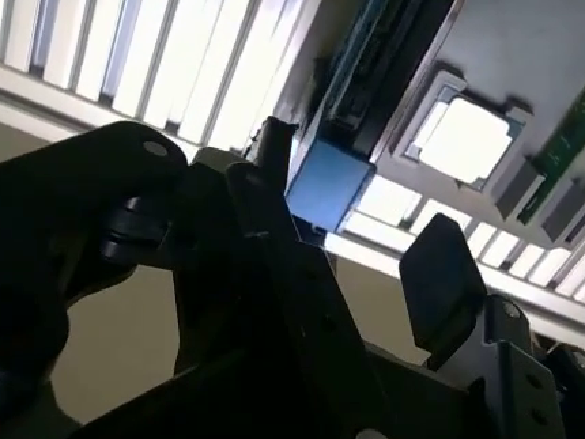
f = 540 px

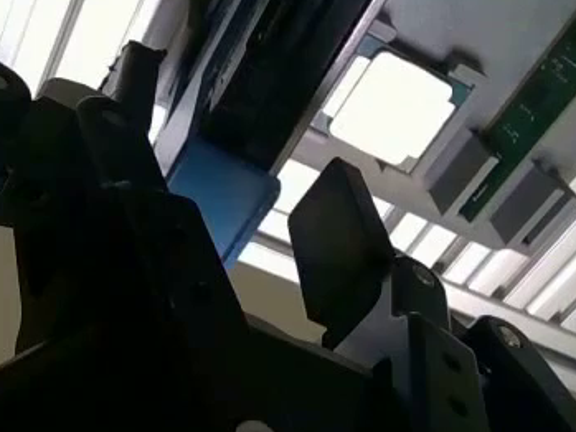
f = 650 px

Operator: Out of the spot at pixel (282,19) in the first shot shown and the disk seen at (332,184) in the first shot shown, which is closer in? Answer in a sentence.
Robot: Of the two, the spot at pixel (282,19) in the first shot shown and the disk seen at (332,184) in the first shot shown, the one nearest the camera is the disk seen at (332,184) in the first shot shown.
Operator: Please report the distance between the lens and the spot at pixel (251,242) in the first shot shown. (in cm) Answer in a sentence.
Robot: Looking through the camera, the spot at pixel (251,242) in the first shot shown is about 8.9 cm away.
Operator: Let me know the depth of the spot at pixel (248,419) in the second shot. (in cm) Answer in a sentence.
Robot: From the lens, the spot at pixel (248,419) in the second shot is about 6.5 cm away.
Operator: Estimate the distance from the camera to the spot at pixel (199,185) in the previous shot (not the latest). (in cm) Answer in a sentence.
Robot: The spot at pixel (199,185) in the previous shot (not the latest) appears at a camera distance of 10.4 cm.
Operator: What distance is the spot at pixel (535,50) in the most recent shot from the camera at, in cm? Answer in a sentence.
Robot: The range from the camera to the spot at pixel (535,50) in the most recent shot is 28.2 cm.
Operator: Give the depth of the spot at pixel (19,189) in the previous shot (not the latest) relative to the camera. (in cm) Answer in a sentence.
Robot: Seen from the camera, the spot at pixel (19,189) in the previous shot (not the latest) lies at a depth of 8.1 cm.
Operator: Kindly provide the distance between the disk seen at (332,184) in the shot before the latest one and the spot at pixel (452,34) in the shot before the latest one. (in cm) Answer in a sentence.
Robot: The estimated distance from the spot at pixel (452,34) in the shot before the latest one to the disk seen at (332,184) in the shot before the latest one is 16.4 cm.
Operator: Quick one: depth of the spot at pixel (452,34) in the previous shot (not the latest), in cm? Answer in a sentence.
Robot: The scene depth at the spot at pixel (452,34) in the previous shot (not the latest) is 28.1 cm.
